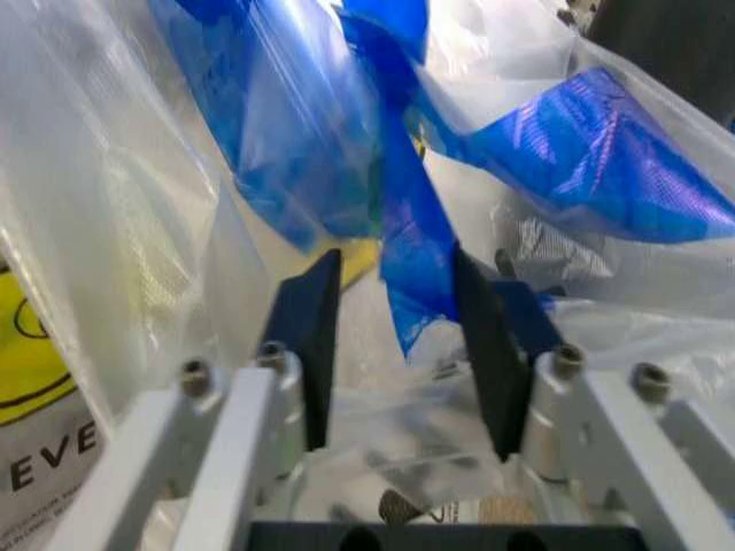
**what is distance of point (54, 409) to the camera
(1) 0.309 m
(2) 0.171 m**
2

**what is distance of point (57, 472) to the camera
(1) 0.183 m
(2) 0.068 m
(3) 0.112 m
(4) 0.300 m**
1

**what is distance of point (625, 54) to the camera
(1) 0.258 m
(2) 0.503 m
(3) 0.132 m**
2

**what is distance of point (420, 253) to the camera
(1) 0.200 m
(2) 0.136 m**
2

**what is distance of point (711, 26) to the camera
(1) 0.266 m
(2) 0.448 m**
2

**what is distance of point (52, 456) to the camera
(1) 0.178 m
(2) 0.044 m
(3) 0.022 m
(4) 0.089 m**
1

